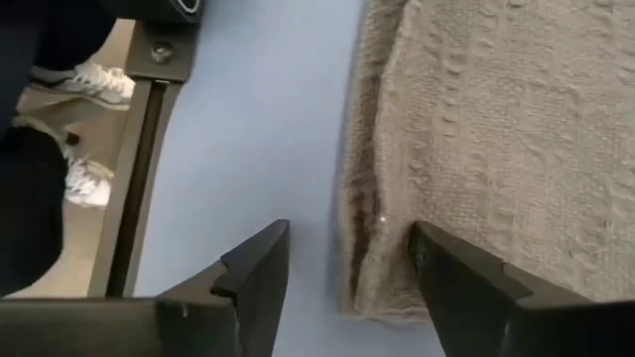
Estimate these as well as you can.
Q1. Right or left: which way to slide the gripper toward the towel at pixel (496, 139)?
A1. right

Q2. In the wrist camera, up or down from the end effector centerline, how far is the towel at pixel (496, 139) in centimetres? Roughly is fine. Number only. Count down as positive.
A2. -3

